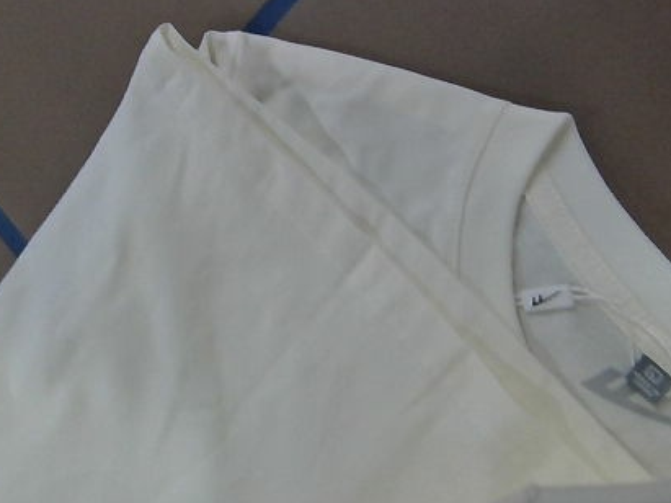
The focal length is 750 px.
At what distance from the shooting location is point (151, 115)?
32.2cm

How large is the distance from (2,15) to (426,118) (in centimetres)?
20.8

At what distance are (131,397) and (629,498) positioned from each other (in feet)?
0.74

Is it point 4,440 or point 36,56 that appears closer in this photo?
point 36,56

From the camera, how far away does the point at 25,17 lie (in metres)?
0.34

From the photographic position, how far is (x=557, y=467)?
0.944ft

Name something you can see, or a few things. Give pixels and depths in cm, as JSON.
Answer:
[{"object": "collar label", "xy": [634, 376], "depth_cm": 27.6}]

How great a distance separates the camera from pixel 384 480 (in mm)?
311

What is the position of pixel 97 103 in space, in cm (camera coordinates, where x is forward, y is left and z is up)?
(33.3, 10.7, 6.6)

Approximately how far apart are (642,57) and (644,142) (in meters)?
0.03

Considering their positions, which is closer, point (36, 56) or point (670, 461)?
point (670, 461)

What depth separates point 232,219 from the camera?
1.037 feet

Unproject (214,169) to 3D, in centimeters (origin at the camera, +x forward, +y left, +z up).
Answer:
(31.5, 5.1, 3.5)

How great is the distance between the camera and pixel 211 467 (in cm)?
33.4

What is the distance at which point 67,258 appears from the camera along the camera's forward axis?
13.53 inches

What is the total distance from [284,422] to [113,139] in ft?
0.47

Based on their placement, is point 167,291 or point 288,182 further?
point 167,291

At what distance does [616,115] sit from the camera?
0.27 meters
